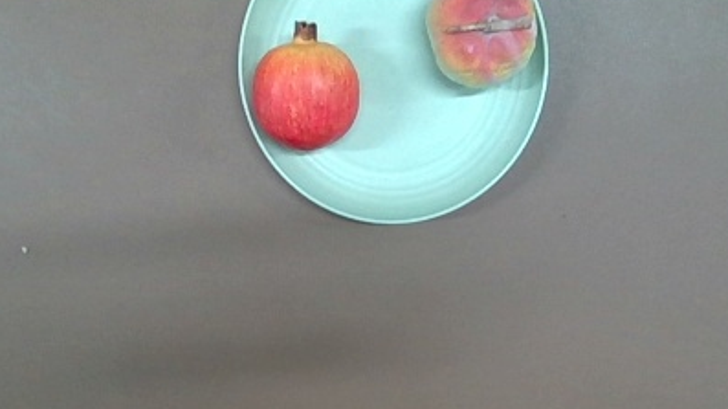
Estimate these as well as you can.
<question>Planning a pinch grasp: is the pomegranate seen at column 307, row 88 narrower than the 10 cm finger gap? (Y/N)</question>
<answer>Y</answer>
